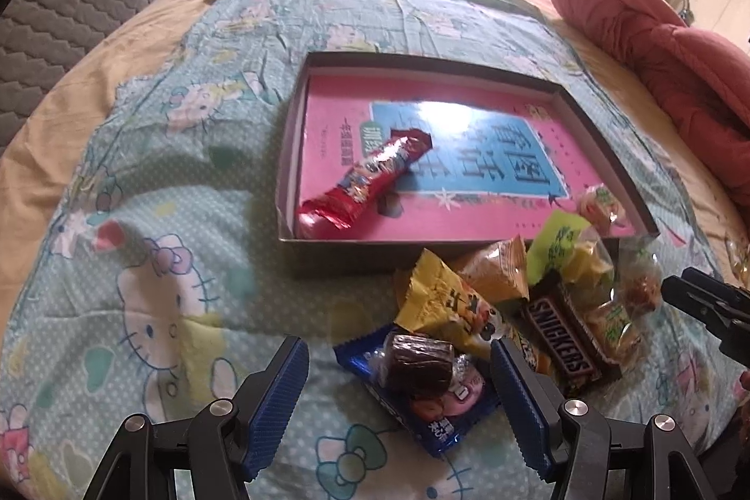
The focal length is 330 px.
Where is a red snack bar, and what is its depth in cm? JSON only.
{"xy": [365, 183], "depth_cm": 18.3}
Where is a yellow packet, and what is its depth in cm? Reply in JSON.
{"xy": [451, 307], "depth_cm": 14.6}
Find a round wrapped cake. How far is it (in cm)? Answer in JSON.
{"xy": [600, 205], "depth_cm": 22.6}
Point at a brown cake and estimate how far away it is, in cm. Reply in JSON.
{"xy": [419, 359], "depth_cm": 12.9}
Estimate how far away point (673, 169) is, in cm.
34.8
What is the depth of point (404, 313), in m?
0.143
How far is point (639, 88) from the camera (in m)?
0.528
